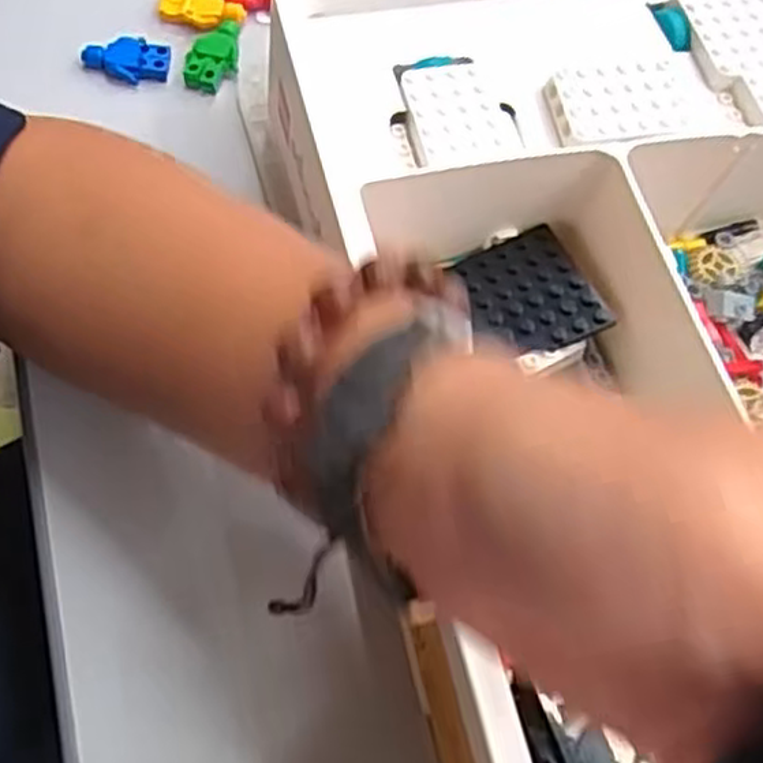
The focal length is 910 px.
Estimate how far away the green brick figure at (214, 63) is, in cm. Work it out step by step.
Edge pixels: (211, 29), (211, 95)
Actual size ≈ 3.0 cm
Size in pixels = 95 - 29 = 66 px
Depth = focal length · actual size / size in pixels = 910 · 3.0 / 66 = 41.4 cm
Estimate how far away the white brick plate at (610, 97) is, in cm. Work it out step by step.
Edge pixels: (547, 110), (693, 94)
Actual size ≈ 5.3 cm
Size in pixels = √((693 - 547)² + (110 - 94)²) = 147 px
Depth = focal length · actual size / size in pixels = 910 · 5.3 / 147 = 32.8 cm
